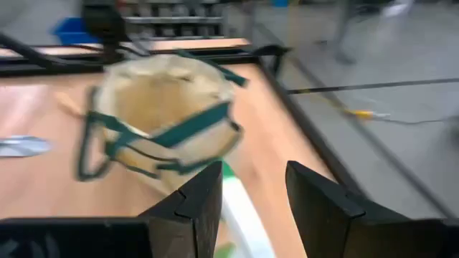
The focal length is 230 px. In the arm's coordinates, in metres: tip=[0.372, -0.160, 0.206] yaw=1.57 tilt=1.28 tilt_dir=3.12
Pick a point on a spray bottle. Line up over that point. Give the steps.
Spray bottle: pixel (240, 208)
Going straight down, the gripper lands at: (244, 227)
Gap right in the picture ~ -0.002 m
Gap up in the picture ~ 0.010 m
Picture right, in the arm's axes = (cos(yaw), sin(yaw)) = (cos(1.57), sin(1.57)) = (0.001, 1.000)
Picture up, in the arm's axes = (-sin(yaw), cos(yaw)) = (-1.000, 0.001)
Move = gap right * picture right + gap up * picture up = -0.002 * (0.001, 1.000) + 0.010 * (-1.000, 0.001) = (-0.010, -0.002) m
Goal = tip + move = (0.372, -0.160) + (-0.010, -0.002) = (0.362, -0.162) m
Length of the move = sqrt((-0.010)**2 + (-0.002)**2) = 0.010 m
Lined up already (within 0.02 m)? 0.010 < 0.02, so yes
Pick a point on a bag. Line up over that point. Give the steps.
Bag: pixel (165, 114)
Going straight down, the gripper lands at: (244, 227)
Gap right in the picture ~ -0.110 m
Gap up in the picture ~ 0.244 m
Picture right, in the arm's axes = (cos(yaw), sin(yaw)) = (cos(1.57), sin(1.57)) = (0.001, 1.000)
Picture up, in the arm's axes = (-sin(yaw), cos(yaw)) = (-1.000, 0.001)
Move = gap right * picture right + gap up * picture up = -0.110 * (0.001, 1.000) + 0.244 * (-1.000, 0.001) = (-0.244, -0.110) m
Goal = tip + move = (0.372, -0.160) + (-0.244, -0.110) = (0.128, -0.270) m
Length of the move = sqrt((-0.244)**2 + (-0.110)**2) = 0.268 m
Lined up already (within 0.02 m)? 0.268 >= 0.02, so no
